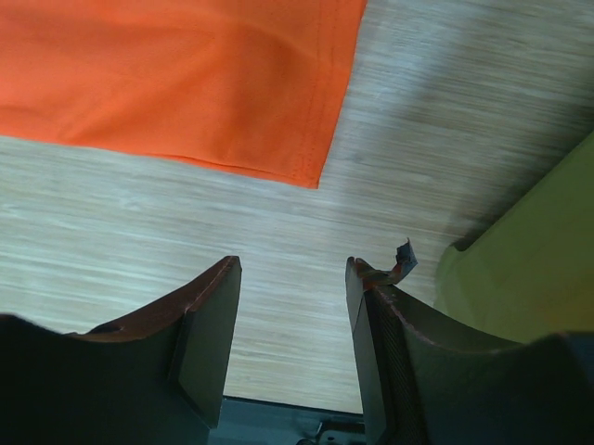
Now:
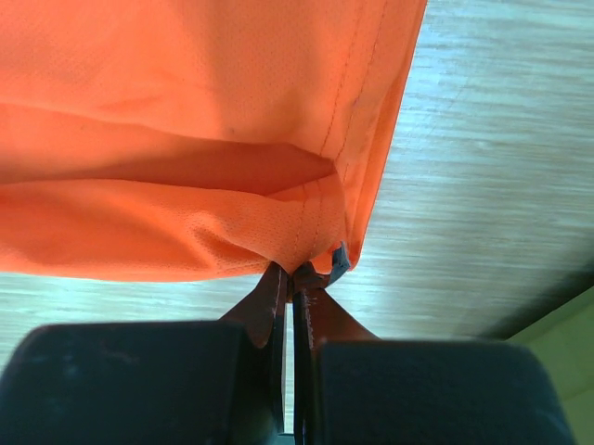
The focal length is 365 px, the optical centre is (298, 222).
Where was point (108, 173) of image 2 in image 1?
out of view
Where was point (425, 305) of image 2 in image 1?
[426, 156]
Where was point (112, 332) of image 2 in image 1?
on the gripper
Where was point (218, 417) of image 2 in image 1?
on the gripper
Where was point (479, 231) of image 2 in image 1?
[496, 24]
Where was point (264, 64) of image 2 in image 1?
out of view
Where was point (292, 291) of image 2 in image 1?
on the gripper
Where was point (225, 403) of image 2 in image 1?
on the gripper
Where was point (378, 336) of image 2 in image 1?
on the gripper
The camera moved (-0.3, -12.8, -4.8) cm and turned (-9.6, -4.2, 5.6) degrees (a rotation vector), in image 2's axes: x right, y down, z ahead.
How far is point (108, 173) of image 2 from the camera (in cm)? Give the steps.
Match in image 1: out of view, so can't triangulate
Depth by eye ≈ 15.7 cm
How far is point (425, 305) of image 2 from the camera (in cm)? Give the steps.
Match in image 1: (426, 156)
Lens distortion: small
Without the rotation = (426, 156) rotated by (9.6, 4.2, -5.6) degrees = (453, 72)
Shift in y = 72 - 305 = -233 px
Pixels from centre = 72 - 222 = -150 px
Depth = (focal length · move down - pixels from centre · move ahead) / shift = (365 · (-12.8) - (-150) · (-4.8)) / (-233) = (-4672 - 720) / (-233) = -5392 / (-233) = 23.1 cm
